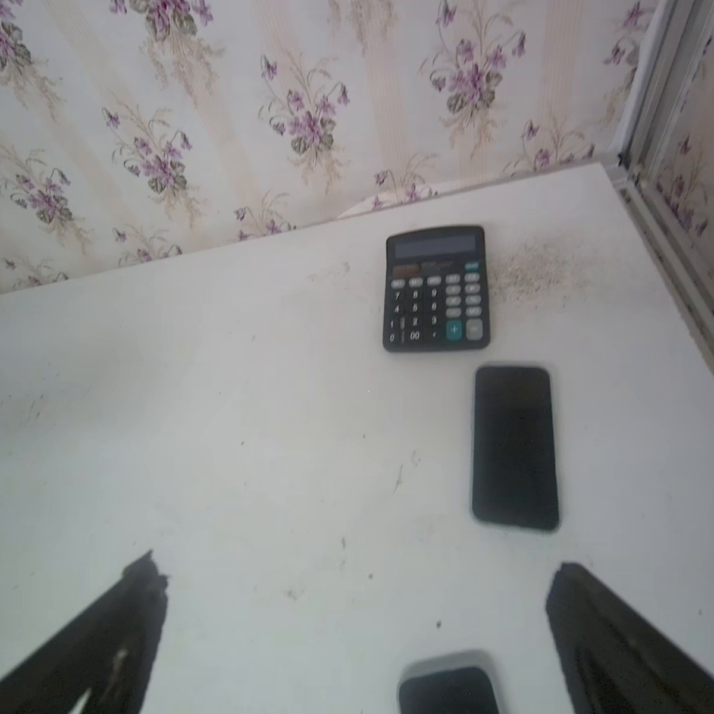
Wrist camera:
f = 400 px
1. If you crop this photo a little at a time from the top edge, which of the black desk calculator or the black-screened phone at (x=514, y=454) gets cut off first?
the black desk calculator
2. To extend this photo's scene beyond the black desk calculator, continuing away from the gripper, should I add canvas on the left or right edge?
right
